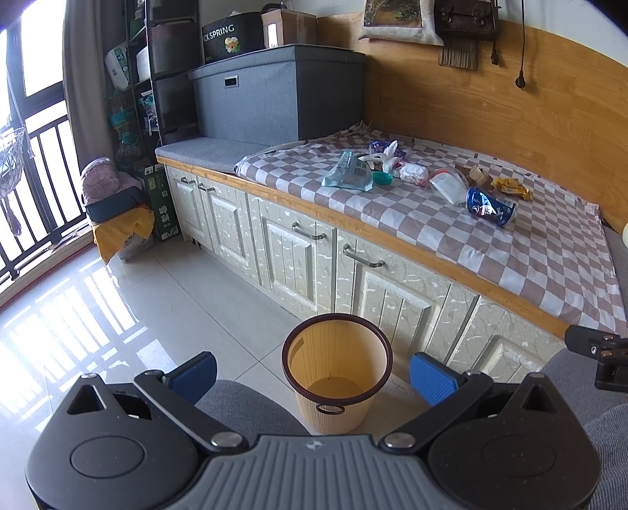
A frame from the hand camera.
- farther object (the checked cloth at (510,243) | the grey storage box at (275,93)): The grey storage box
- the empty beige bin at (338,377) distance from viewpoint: 839 millimetres
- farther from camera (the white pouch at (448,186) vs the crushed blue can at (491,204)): The white pouch
